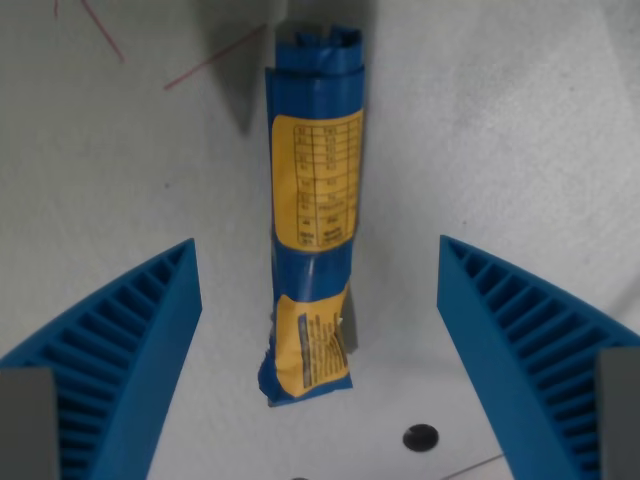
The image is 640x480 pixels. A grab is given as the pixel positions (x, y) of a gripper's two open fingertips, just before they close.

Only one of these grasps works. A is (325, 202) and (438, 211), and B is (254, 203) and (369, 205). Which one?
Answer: B

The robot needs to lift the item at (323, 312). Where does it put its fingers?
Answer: [[247, 227], [376, 225]]

